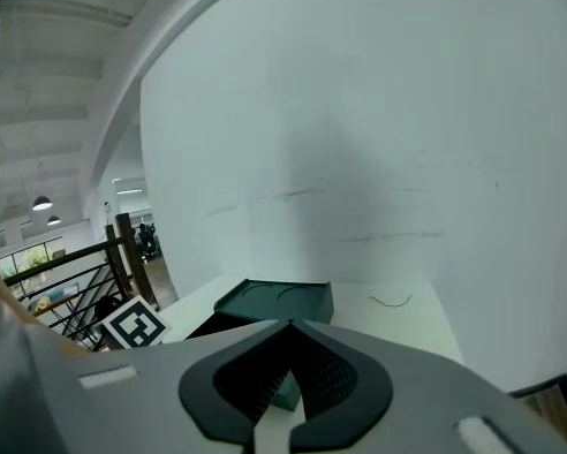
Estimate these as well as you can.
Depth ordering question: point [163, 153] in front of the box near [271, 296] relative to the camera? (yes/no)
No

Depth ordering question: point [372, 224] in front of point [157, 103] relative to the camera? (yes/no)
Yes

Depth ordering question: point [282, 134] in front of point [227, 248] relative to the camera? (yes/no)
Yes

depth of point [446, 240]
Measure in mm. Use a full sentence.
The camera sees point [446, 240] at a depth of 336 mm.

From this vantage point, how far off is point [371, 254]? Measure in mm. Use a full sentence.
In this image, the depth of point [371, 254] is roughly 439 mm.

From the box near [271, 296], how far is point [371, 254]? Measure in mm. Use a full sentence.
The box near [271, 296] and point [371, 254] are 290 mm apart.

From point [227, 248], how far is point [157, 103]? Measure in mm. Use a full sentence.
In the real scene, point [227, 248] and point [157, 103] are separated by 922 mm, point to point.

